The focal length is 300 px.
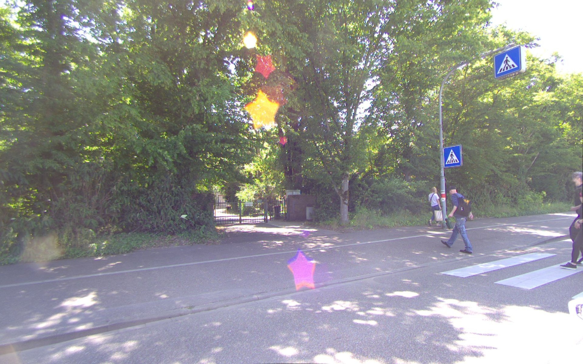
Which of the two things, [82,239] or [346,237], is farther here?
[346,237]

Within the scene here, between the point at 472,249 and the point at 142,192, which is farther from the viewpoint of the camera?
the point at 142,192

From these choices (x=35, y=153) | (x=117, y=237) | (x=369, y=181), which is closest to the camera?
(x=117, y=237)

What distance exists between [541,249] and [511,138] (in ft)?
44.8

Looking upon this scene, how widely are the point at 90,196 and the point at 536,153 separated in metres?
31.9

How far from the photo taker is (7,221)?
797 cm

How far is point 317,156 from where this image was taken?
42.2 feet

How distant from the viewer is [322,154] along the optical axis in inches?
520

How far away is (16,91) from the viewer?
8365 mm

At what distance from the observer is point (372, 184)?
564 inches

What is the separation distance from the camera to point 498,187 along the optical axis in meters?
19.0

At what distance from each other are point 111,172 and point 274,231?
5.61 metres

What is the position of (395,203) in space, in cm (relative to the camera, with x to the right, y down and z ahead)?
(477, 86, 1404)

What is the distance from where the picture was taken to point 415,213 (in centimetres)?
1393

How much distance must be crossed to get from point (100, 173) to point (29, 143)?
2.13 m

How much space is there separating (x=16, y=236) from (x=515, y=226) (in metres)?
15.6

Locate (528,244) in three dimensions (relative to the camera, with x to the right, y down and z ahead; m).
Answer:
(7.01, 1.73, 8.93)

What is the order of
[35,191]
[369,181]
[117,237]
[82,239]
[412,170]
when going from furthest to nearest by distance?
[412,170] → [369,181] → [35,191] → [117,237] → [82,239]

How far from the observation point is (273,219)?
1746 cm

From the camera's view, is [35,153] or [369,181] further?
[369,181]

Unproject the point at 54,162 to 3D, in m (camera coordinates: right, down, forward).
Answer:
(-7.00, -0.63, 8.75)

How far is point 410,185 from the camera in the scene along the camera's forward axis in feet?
43.6

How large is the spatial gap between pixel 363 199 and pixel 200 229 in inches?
328
